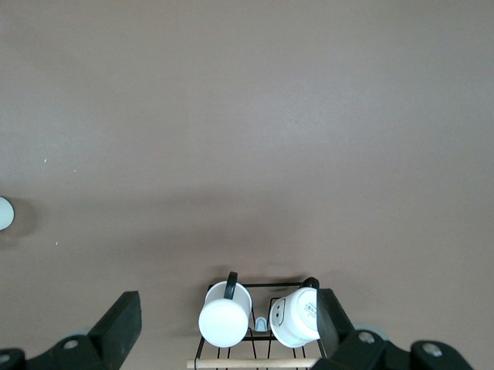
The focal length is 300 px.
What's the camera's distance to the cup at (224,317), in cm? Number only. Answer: 52.2
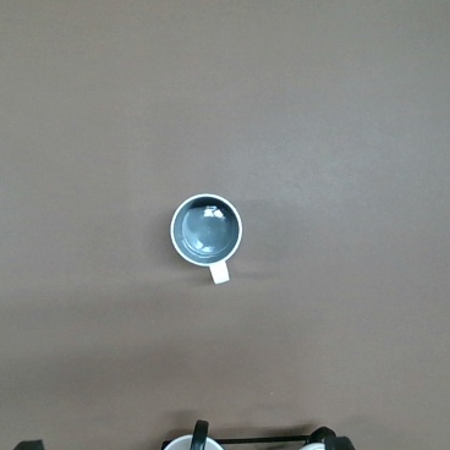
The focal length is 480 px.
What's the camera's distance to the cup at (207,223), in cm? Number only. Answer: 63.4
